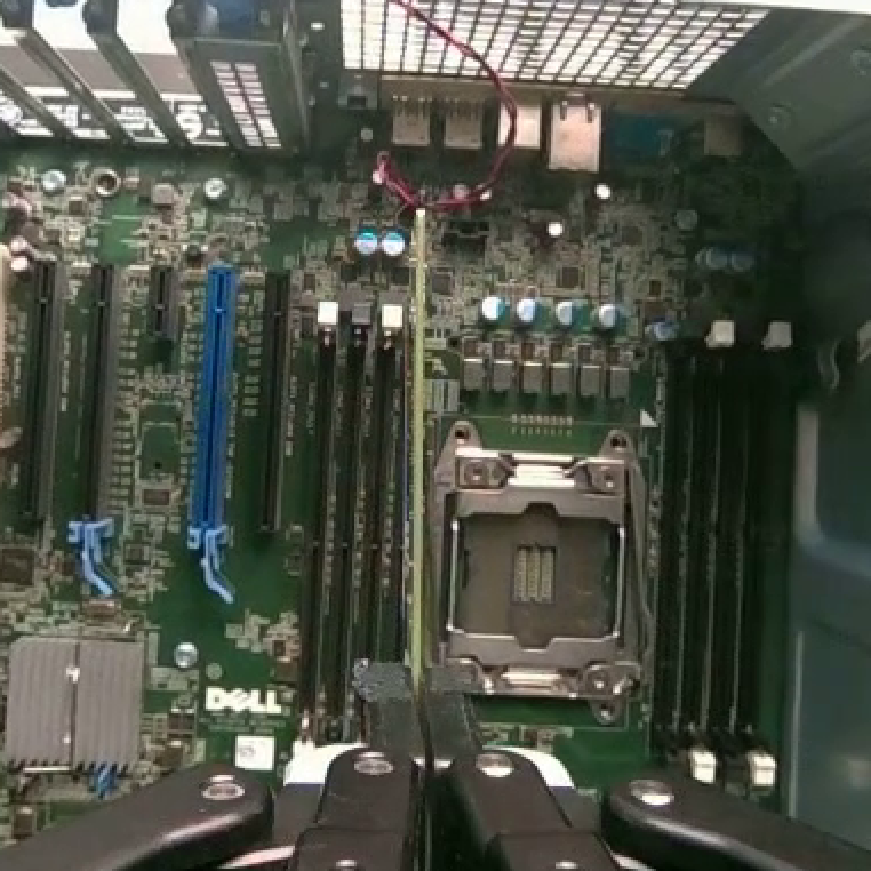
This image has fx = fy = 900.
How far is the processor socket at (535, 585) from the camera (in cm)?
31.1
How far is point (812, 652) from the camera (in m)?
0.302
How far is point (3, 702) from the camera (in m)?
0.312
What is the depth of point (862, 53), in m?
0.212
